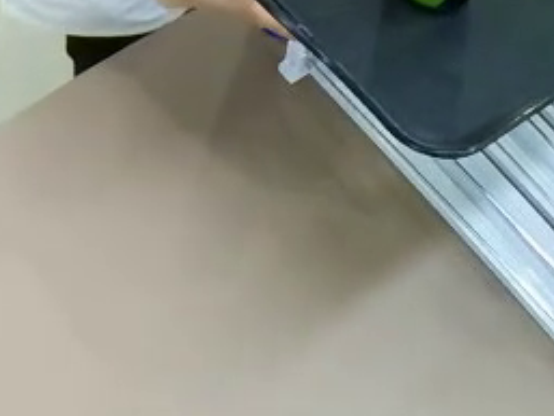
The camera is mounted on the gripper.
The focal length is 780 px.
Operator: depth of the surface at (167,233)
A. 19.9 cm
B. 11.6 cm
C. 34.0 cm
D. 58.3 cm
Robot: D
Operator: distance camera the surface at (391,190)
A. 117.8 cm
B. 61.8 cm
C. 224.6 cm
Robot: B
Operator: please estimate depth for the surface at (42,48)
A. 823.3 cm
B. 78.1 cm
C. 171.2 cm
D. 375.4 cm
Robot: C
